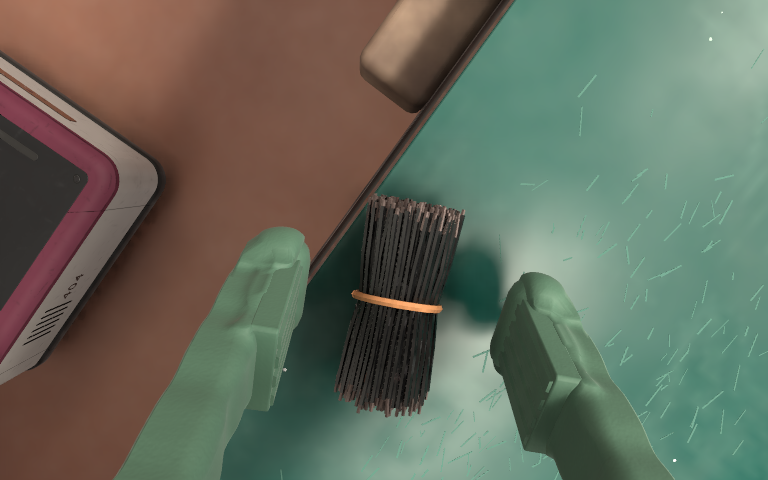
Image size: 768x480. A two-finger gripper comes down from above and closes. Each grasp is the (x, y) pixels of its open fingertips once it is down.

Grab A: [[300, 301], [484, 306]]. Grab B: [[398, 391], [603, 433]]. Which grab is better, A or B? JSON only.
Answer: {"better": "A", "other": "finger_hits_object"}

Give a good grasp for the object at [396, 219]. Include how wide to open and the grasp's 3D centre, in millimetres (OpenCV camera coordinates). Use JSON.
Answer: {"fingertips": [[315, 280], [473, 307]], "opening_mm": 49, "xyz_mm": [3, 16, 148]}

